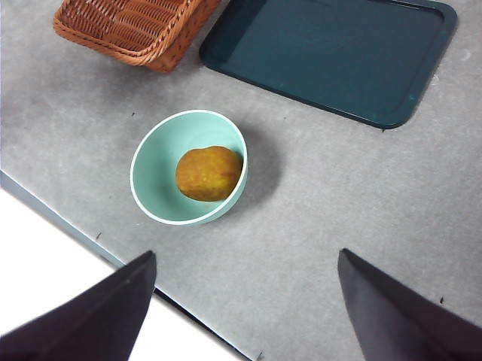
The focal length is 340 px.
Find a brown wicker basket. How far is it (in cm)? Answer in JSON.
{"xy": [127, 22], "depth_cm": 48.8}
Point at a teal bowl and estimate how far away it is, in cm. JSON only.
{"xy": [154, 176], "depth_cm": 35.9}
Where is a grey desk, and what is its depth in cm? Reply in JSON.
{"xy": [338, 203], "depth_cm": 33.2}
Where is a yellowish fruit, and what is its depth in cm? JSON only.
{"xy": [208, 173], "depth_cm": 33.0}
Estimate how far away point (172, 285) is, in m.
0.346
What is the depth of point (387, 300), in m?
0.086
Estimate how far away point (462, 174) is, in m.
0.313
